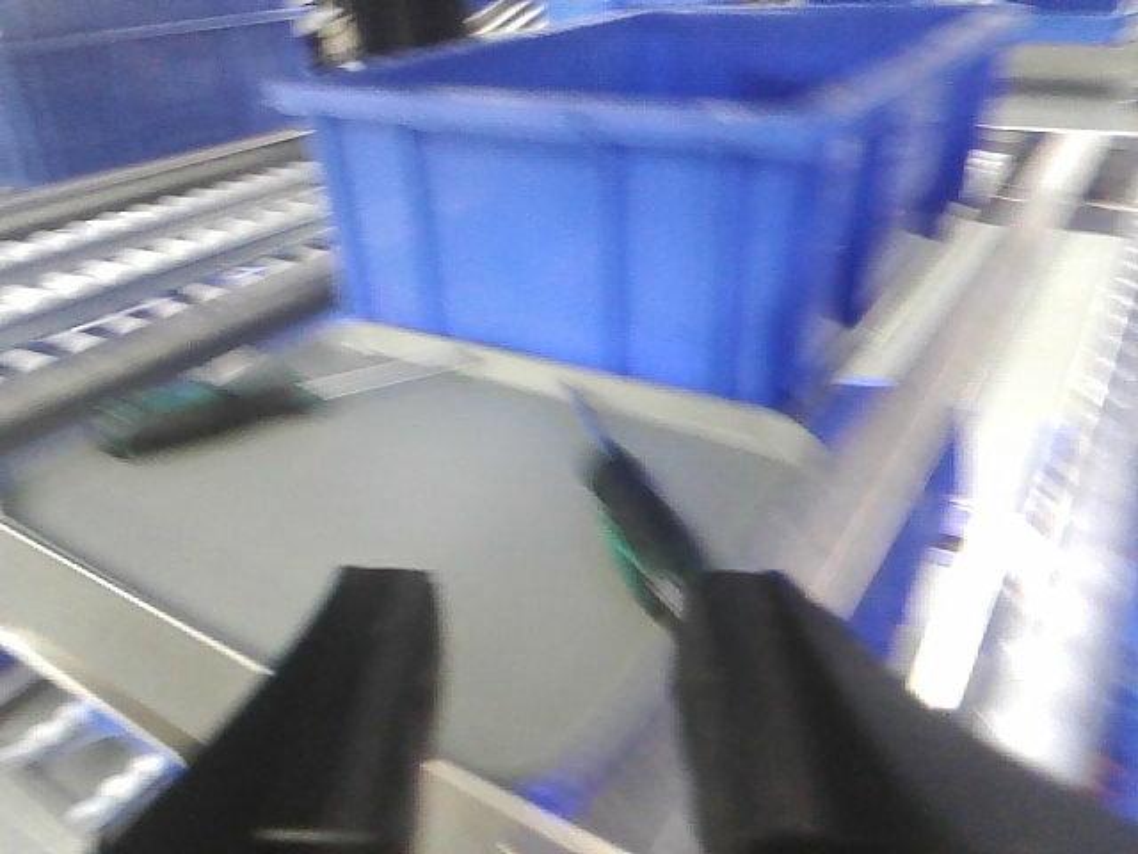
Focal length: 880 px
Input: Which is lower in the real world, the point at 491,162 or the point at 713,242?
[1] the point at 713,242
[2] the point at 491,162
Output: [1]
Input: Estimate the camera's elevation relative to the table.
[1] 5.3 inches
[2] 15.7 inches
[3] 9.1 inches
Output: [3]
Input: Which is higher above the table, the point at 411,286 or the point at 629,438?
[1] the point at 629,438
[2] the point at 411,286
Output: [2]
